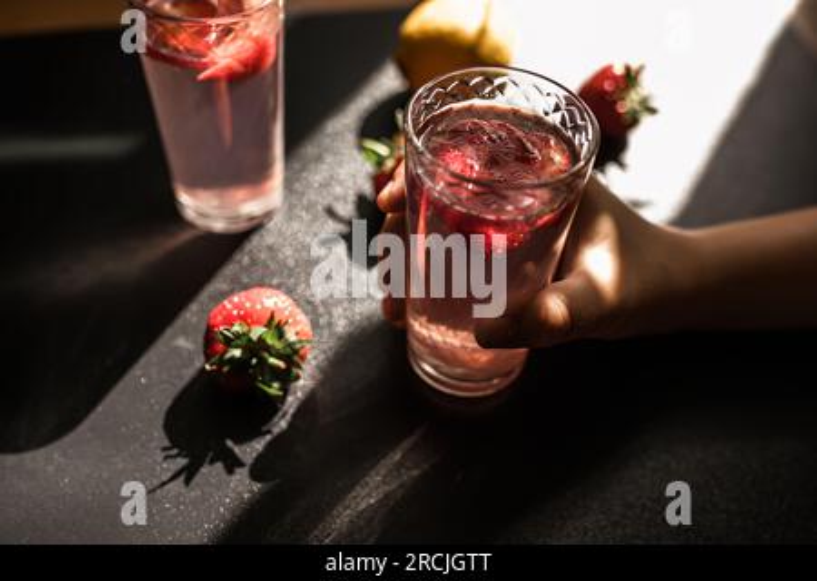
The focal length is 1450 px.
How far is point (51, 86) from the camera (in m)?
0.703
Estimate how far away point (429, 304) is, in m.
0.558
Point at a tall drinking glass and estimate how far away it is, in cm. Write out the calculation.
Pixel: (492, 195)
Edges: (449, 391), (518, 71)
Span in the image = √((518 − 449)² + (391 − 71)²) = 327 px
Physical span ≈ 12.3 cm
Distance from the camera = focal length × physical span ÷ span in the image = 1450 × 12.3 ÷ 327 = 54.5 cm
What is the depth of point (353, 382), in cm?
59.3
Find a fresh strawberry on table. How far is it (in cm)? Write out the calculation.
Pixel: (256, 340)
Edges: (206, 364), (309, 324)
Span in the image = √((309 − 206)² + (364 − 324)²) = 110 px
Physical span ≈ 4.4 cm
Distance from the camera = focal length × physical span ÷ span in the image = 1450 × 4.4 ÷ 110 = 58.0 cm
